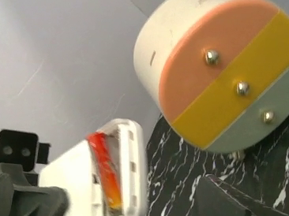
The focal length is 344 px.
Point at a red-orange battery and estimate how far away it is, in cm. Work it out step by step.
Pixel: (106, 166)
Edge pixels: (95, 133), (118, 211)
Apparent span = √((118 − 95)² + (211 − 133)²) = 81 px
Physical span ≈ 4.3 cm
Distance = focal length × physical span ÷ apparent span = 344 × 4.3 ÷ 81 = 18.3 cm
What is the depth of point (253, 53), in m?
0.49
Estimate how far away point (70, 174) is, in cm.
21.4
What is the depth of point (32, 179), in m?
0.32
